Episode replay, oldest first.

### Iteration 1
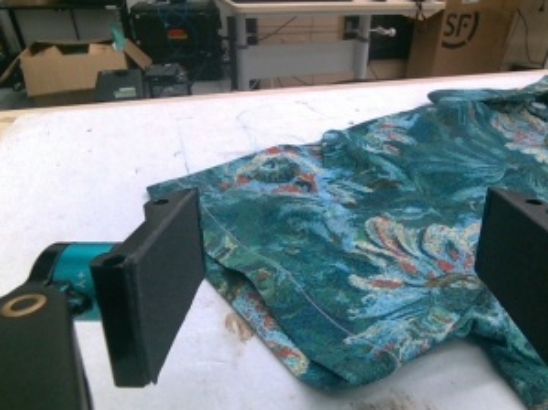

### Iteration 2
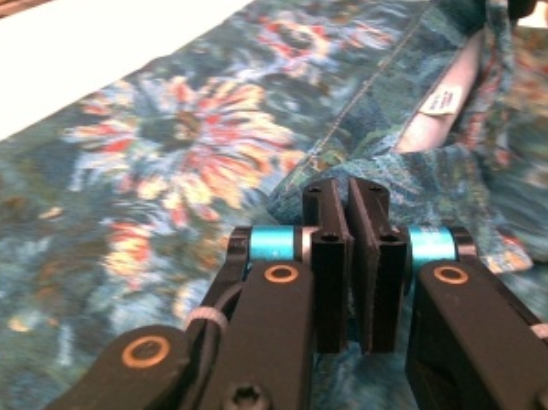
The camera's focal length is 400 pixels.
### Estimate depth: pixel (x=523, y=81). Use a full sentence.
From the viewpoint of this photo, pixel (x=523, y=81) is 0.27 meters away.

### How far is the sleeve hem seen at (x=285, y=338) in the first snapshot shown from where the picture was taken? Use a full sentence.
The depth at the sleeve hem seen at (x=285, y=338) in the first snapshot shown is 0.16 meters.

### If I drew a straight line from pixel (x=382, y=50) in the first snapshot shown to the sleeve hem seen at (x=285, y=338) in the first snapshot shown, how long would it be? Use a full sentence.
Taking depth into account, pixel (x=382, y=50) in the first snapshot shown and the sleeve hem seen at (x=285, y=338) in the first snapshot shown are 2.73 meters apart.

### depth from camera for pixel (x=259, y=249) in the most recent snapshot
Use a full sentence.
The depth of pixel (x=259, y=249) in the most recent snapshot is 0.09 meters.

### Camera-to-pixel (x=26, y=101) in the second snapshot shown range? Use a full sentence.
Along the camera's viewing axis, pixel (x=26, y=101) in the second snapshot shown is 0.27 meters out.

